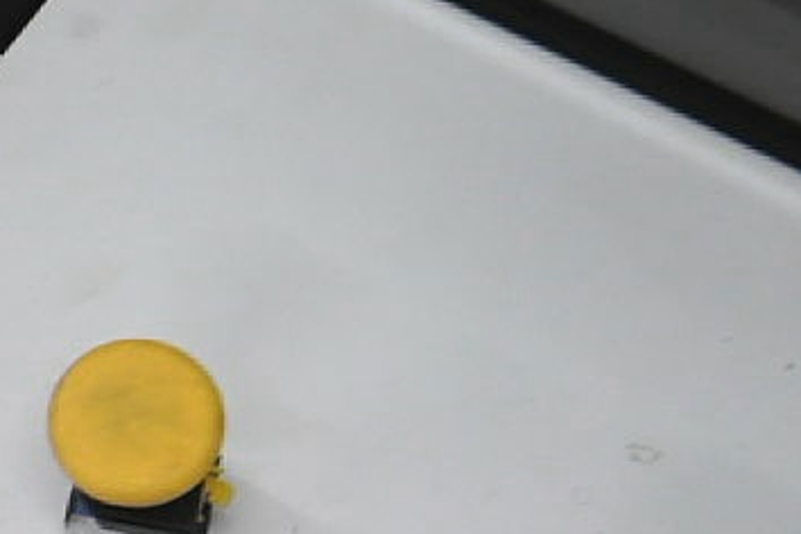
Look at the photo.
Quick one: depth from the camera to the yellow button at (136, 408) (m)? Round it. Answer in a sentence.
The distance between the lens and the yellow button at (136, 408) is 0.24 m.
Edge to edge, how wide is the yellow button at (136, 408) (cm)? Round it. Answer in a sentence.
Measured across, the yellow button at (136, 408) comes to 4 cm.
